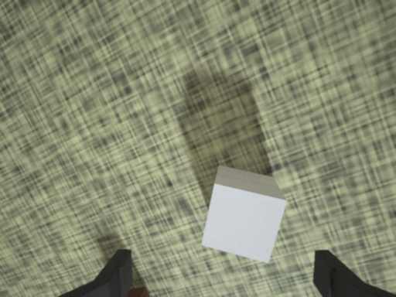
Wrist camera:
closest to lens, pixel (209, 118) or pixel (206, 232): pixel (206, 232)
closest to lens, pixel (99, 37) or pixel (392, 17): pixel (392, 17)
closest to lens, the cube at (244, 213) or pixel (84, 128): the cube at (244, 213)
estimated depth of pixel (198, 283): 24.6 centimeters
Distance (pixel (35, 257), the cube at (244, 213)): 29.1 centimeters
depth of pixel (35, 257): 27.9 centimeters
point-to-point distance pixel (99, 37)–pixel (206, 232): 21.2 centimeters
